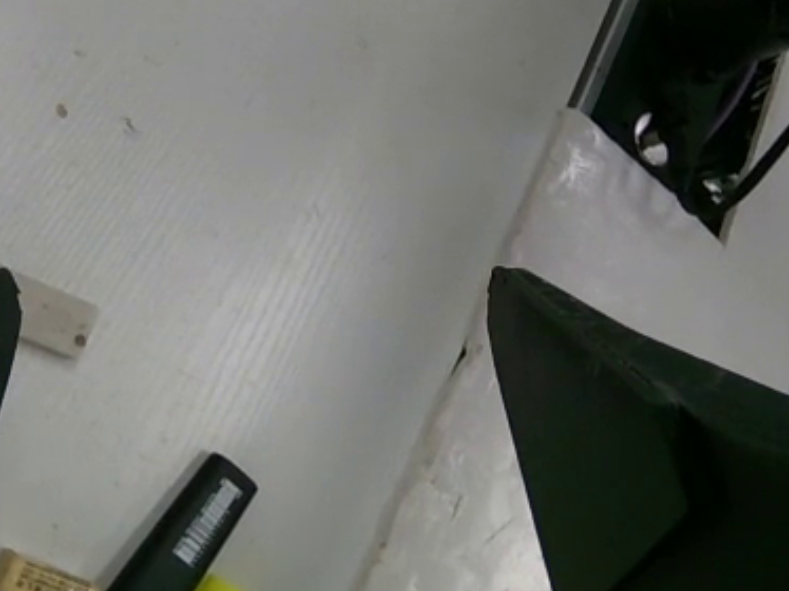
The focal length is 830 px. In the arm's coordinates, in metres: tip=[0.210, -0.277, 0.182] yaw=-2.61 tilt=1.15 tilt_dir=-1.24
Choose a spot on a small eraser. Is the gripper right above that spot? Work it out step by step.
Small eraser: at (45, 587)
Where the gripper would land: (73, 331)
Error right in the picture ≈ -0.007 m
Error up in the picture ≈ -0.084 m
Picture right, in the arm's axes = (cos(yaw), sin(yaw)) = (cos(-2.61), sin(-2.61)) = (-0.862, -0.507)
Picture up, in the arm's axes = (-sin(yaw), cos(yaw)) = (0.507, -0.862)
Move = error right * picture right + error up * picture up = -0.007 * (-0.862, -0.507) + (-0.084) * (0.507, -0.862) = (-0.037, 0.076) m
New position = tip + move = (0.210, -0.277) + (-0.037, 0.076) = (0.173, -0.201) m
Length of the move = sqrt((-0.037)^2 + 0.076^2) = 0.085 m
Lined up (within 0.02 m)? 0.085 >= 0.02, so no
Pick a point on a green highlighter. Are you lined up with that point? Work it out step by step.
Green highlighter: at (150, 575)
Where the gripper would land: (73, 331)
Error right in the picture ≈ 0.031 m
Error up in the picture ≈ -0.085 m
Picture right, in the arm's axes = (cos(yaw), sin(yaw)) = (cos(-2.61), sin(-2.61)) = (-0.862, -0.507)
Picture up, in the arm's axes = (-sin(yaw), cos(yaw)) = (0.507, -0.862)
Move = error right * picture right + error up * picture up = 0.031 * (-0.862, -0.507) + (-0.085) * (0.507, -0.862) = (-0.070, 0.058) m
New position = tip + move = (0.210, -0.277) + (-0.070, 0.058) = (0.140, -0.219) m
Length of the move = sqrt((-0.070)^2 + 0.058^2) = 0.091 m
Lined up (within 0.02 m)? 0.091 >= 0.02, so no
